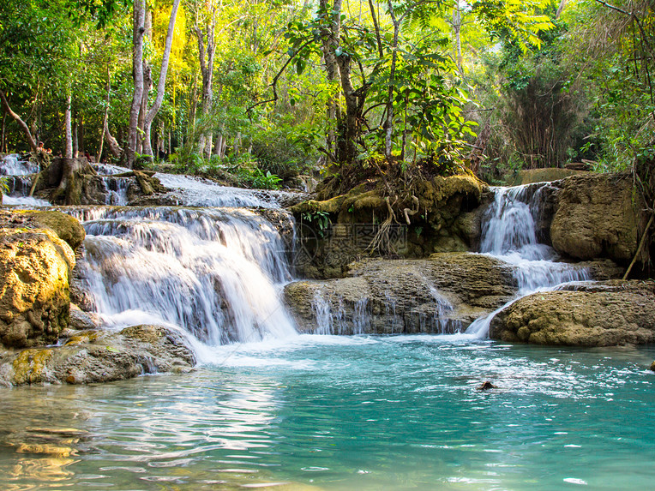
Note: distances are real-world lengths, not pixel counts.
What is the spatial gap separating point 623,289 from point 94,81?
1884 centimetres

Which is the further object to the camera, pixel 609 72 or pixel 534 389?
pixel 609 72

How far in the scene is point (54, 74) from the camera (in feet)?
48.2

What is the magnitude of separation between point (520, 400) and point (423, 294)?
15.0ft

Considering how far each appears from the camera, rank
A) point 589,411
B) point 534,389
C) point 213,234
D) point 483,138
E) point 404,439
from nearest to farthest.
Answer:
point 404,439 < point 589,411 < point 534,389 < point 213,234 < point 483,138

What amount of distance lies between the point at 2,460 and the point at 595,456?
2.80m

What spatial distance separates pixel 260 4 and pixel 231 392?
2328 cm

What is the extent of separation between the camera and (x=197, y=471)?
2.26 m

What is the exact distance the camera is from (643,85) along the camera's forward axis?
9191 millimetres

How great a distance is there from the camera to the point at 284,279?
9.78m

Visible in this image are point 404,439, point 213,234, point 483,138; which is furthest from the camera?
point 483,138

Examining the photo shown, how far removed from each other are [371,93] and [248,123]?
9.92m

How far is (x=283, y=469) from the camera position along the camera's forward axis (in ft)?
7.54

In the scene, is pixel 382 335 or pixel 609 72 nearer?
pixel 382 335

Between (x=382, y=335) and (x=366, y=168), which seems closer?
(x=382, y=335)

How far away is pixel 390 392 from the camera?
13.1ft

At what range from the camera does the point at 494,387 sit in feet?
13.1

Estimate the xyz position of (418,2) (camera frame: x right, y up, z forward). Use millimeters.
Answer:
(1708, 4551, 9475)

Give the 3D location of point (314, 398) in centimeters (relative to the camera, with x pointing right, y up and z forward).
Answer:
(-10, -114, 380)

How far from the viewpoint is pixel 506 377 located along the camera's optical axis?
14.5ft

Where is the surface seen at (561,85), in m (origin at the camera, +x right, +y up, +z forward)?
(7.72, 5.29, 16.62)

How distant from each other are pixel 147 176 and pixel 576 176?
384 inches

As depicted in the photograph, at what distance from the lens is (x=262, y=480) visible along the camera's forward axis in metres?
2.15
